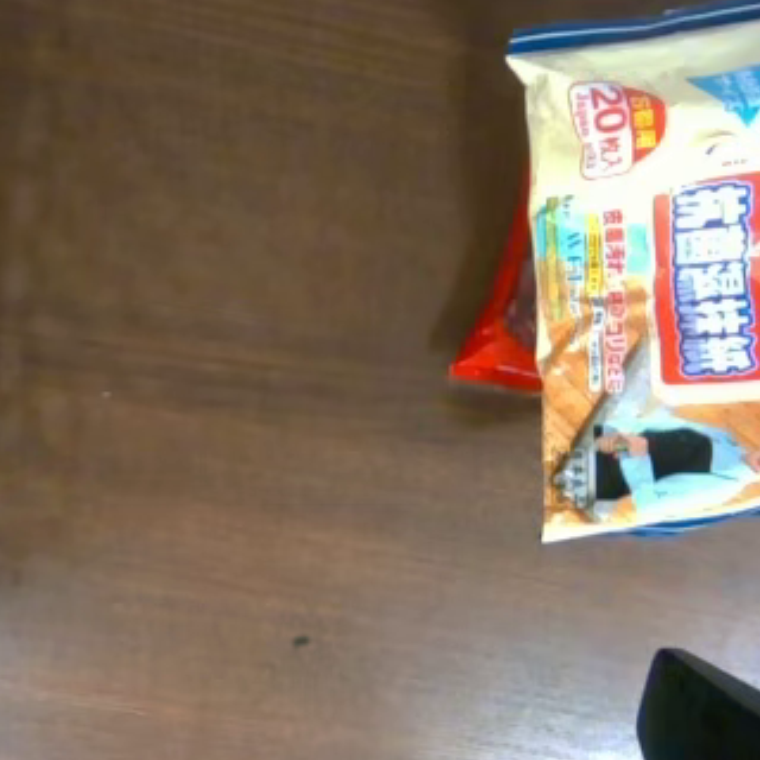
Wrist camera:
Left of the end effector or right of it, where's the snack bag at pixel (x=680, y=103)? right
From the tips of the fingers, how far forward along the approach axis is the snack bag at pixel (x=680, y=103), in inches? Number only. 9.9
